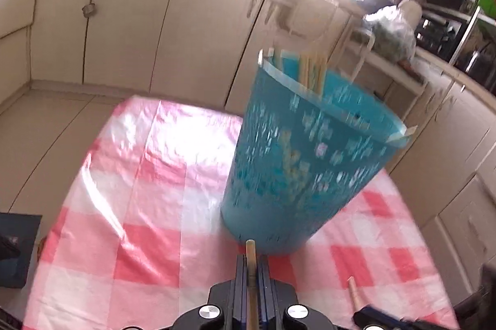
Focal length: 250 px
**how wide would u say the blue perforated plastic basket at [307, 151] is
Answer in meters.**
about 0.105 meters

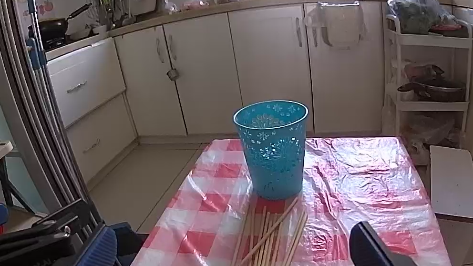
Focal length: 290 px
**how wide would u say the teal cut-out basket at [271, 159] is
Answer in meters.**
about 0.112 meters

